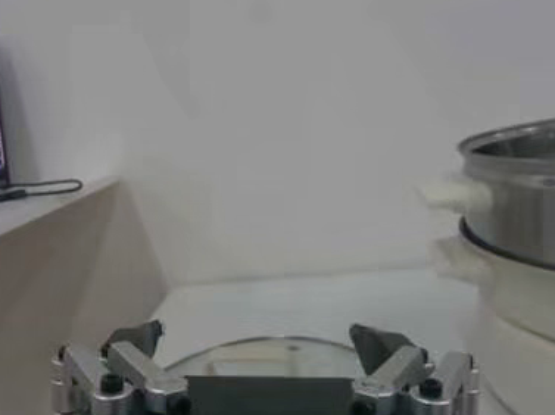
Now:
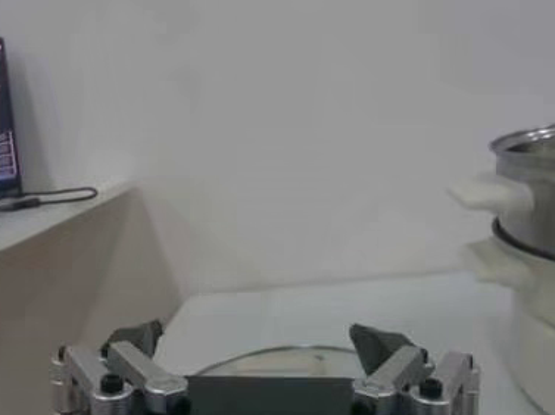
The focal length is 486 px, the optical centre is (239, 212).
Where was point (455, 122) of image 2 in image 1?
[435, 120]
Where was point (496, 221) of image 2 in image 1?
[463, 220]
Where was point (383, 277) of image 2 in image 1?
[363, 270]
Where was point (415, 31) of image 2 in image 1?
[397, 30]
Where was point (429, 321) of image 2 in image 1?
[403, 314]
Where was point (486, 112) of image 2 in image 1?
[465, 111]
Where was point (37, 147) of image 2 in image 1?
[25, 139]
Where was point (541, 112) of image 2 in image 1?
[518, 111]
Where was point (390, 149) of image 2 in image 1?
[372, 145]
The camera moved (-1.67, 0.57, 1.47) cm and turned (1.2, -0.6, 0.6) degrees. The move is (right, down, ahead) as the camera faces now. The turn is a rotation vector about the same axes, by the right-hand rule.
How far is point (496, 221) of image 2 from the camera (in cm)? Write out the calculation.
In image 1: (463, 220)
Lens distortion: small
Corrected for the turn = (463, 220) rotated by (-1.2, 0.6, -0.6) degrees = (469, 228)
Shift in x = 469 − 496 = -27 px
Pixels from centre = 469 − 239 = 230 px
Depth = (focal length × move right − pixels from centre × move ahead) / shift = (486 × (-1.67) − 230 × 1.47) / (-27) = (-811.62 − 338.1) / (-27) = -1149.72 / (-27) = 42.6 cm
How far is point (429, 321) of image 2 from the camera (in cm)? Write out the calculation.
In image 1: (403, 314)
Lens distortion: small
Corrected for the turn = (403, 314) rotated by (-1.2, 0.6, -0.6) degrees = (411, 323)
Shift in x = 411 − 429 = -18 px
Pixels from centre = 411 − 239 = 172 px
Depth = (focal length × move right − pixels from centre × move ahead) / shift = (486 × (-1.67) − 172 × 1.47) / (-18) = (-811.62 − 252.84) / (-18) = -1064.46 / (-18) = 59.1 cm
